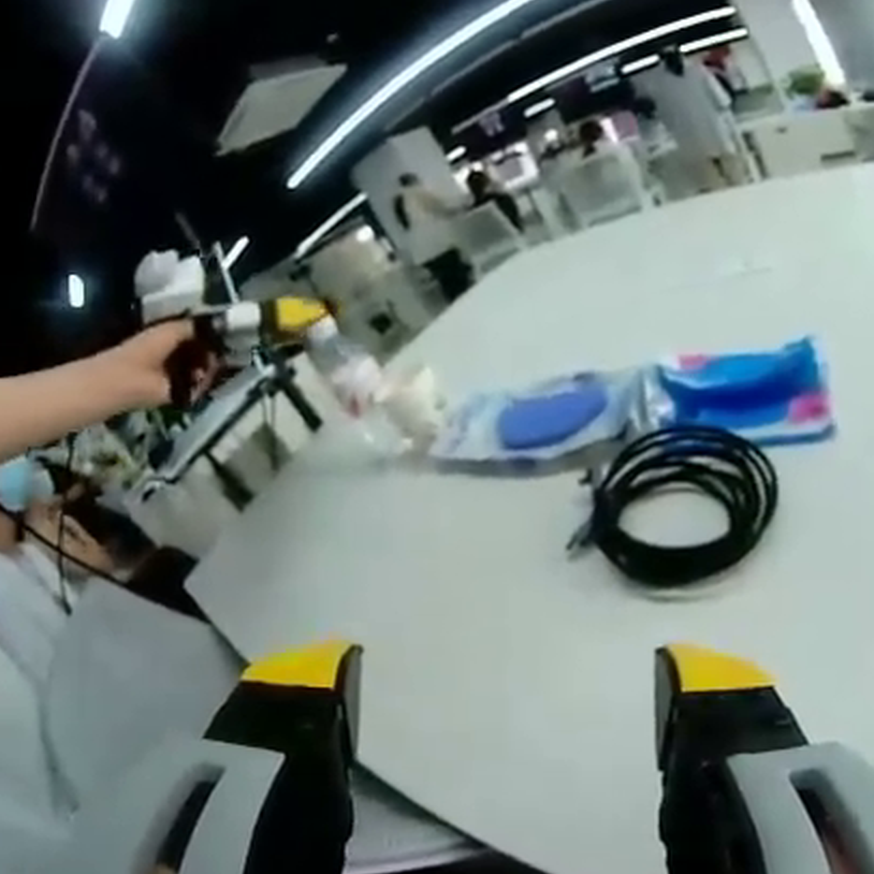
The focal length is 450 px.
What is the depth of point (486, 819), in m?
0.153
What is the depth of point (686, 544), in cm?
23.5
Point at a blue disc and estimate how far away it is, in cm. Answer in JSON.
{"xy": [544, 421], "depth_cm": 39.6}
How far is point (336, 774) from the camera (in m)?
0.062
